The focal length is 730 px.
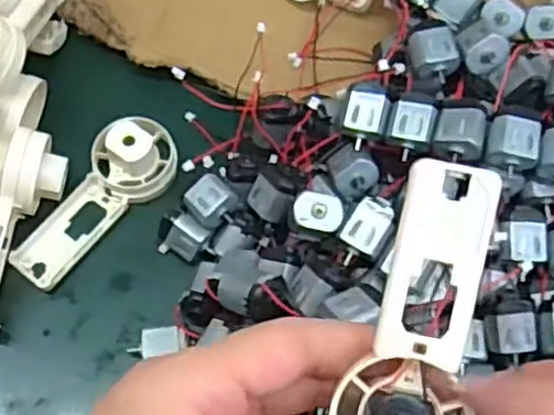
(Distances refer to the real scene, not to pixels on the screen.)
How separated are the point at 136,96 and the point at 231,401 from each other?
21.8cm

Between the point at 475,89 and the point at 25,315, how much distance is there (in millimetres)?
225

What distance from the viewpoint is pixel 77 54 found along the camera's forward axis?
388 mm

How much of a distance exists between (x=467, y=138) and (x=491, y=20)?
7.7 cm

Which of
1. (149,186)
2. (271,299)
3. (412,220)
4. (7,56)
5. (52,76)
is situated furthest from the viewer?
(52,76)

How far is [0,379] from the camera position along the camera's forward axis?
31.5cm

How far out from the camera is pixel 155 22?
0.38 meters

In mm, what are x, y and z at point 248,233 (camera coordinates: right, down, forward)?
(-13, 12, 328)

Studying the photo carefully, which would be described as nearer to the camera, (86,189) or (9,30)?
(9,30)

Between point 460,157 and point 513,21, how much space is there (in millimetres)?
82

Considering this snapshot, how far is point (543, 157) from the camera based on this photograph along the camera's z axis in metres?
0.29

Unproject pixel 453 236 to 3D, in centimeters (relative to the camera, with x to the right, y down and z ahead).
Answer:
(4.8, 0.8, 20.4)

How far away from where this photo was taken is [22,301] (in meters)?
0.33

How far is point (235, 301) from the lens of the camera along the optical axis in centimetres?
28.0

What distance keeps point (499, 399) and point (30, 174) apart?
0.718 ft

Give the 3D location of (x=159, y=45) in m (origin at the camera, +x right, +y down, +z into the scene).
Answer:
(-0.061, -0.084, 0.378)

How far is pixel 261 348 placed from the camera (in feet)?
0.69

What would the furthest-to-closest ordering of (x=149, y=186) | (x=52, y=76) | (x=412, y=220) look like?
(x=52, y=76)
(x=149, y=186)
(x=412, y=220)

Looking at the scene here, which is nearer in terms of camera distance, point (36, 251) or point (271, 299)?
point (271, 299)

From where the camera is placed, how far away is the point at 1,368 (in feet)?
1.04

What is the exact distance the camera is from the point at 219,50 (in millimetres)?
380

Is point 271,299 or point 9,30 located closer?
point 271,299

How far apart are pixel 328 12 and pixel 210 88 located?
0.241 ft
